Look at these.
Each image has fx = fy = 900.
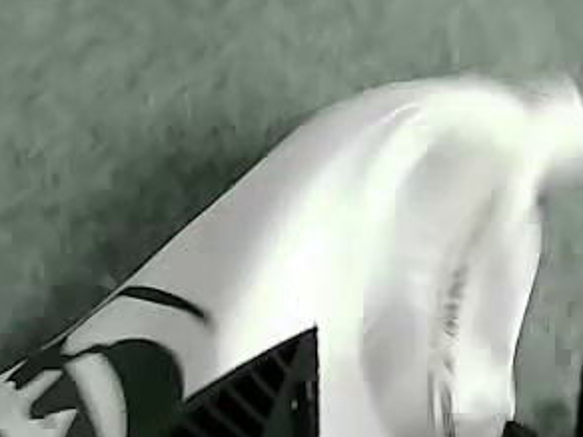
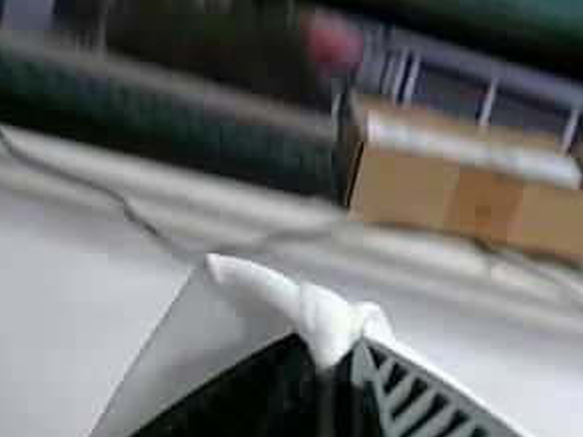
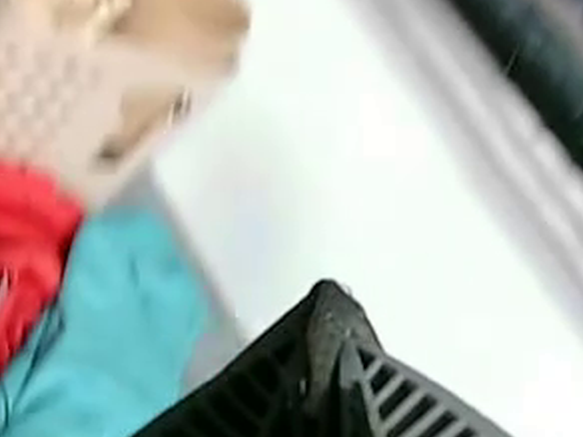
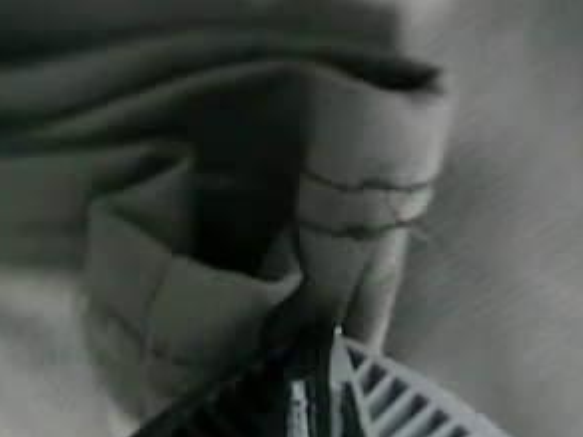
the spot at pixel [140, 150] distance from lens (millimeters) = 131
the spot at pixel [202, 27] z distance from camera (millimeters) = 129
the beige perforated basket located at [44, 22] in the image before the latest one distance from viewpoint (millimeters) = 429
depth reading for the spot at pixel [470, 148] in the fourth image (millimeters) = 134
